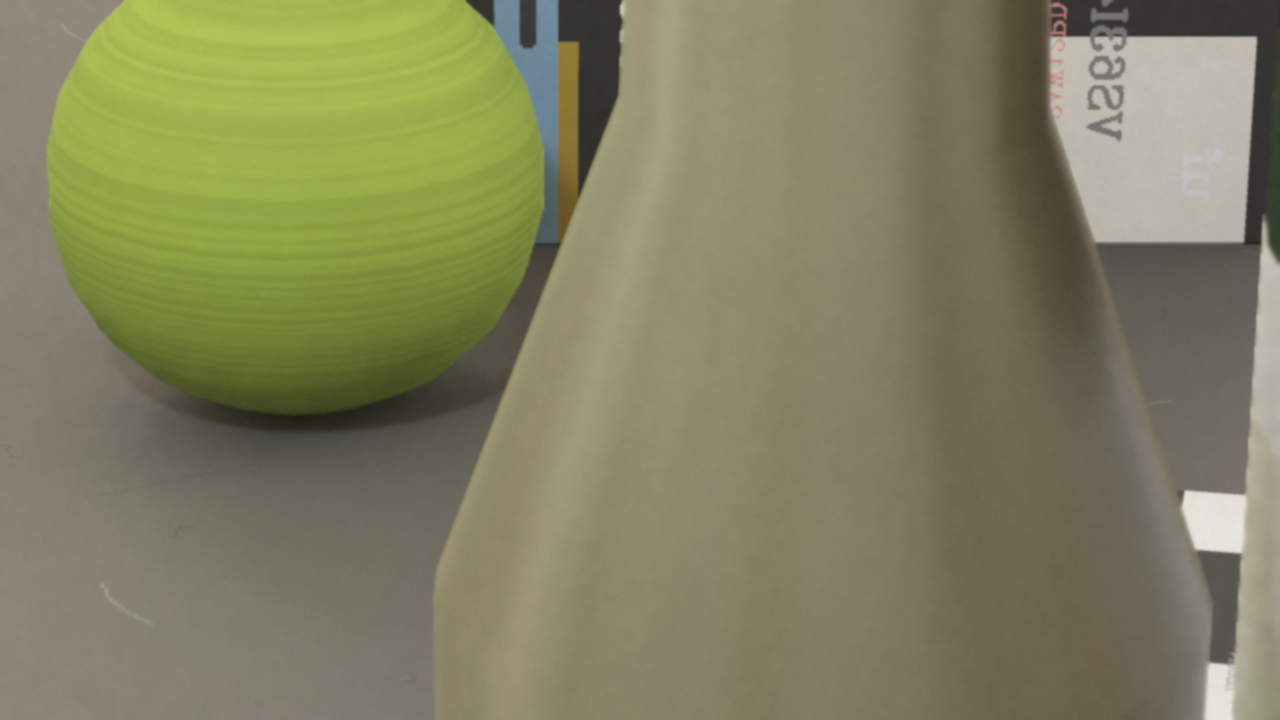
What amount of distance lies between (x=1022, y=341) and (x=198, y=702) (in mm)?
334

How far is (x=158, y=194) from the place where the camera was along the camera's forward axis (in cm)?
68.5

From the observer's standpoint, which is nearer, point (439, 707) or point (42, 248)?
point (439, 707)

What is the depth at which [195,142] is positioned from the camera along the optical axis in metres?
0.682

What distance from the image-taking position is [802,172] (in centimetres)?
30.0

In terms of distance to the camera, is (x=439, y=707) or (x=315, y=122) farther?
(x=315, y=122)

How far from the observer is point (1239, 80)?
796 mm

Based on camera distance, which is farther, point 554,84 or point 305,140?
point 554,84

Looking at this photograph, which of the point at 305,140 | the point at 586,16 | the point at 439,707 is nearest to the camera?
the point at 439,707

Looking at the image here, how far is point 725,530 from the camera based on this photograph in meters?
0.302

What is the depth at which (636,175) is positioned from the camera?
307 millimetres

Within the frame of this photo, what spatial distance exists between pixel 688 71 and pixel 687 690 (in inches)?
1.73

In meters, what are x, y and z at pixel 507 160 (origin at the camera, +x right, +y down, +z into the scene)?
(-0.022, -0.033, 0.701)

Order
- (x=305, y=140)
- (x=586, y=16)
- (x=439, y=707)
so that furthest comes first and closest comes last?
(x=586, y=16) → (x=305, y=140) → (x=439, y=707)

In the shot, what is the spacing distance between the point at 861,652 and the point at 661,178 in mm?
37

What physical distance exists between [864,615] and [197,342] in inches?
15.90

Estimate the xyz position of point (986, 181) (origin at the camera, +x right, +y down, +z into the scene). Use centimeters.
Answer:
(2.5, -1.3, 30.3)

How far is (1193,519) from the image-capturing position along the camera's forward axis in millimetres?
619

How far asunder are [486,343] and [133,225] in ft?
0.295

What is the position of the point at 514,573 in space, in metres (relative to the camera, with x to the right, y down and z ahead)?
(-0.009, 0.016, 0.313)

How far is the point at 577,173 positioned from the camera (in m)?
0.799

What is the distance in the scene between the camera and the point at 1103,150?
2.625 feet
